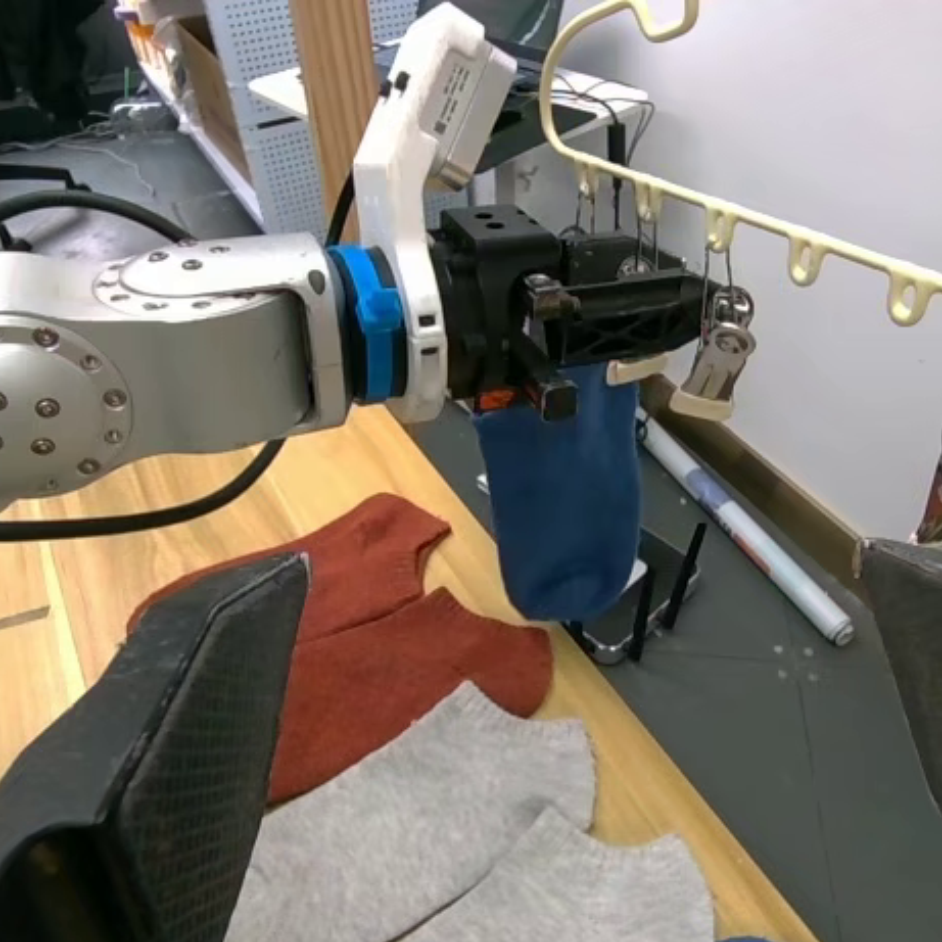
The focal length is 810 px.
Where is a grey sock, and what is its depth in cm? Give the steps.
Position in the image: (391, 838)
Endpoints: (356, 765), (439, 908)
Size in pixels = √((439 − 356)² + (908 − 765)²) = 165 px
Physical size ≈ 8.1 cm
Depth = focal length × physical size ÷ size in pixels = 810 × 8.1 ÷ 165 = 39.8 cm
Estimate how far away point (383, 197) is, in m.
0.242
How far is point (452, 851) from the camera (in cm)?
37.6
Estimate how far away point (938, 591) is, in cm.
8.7
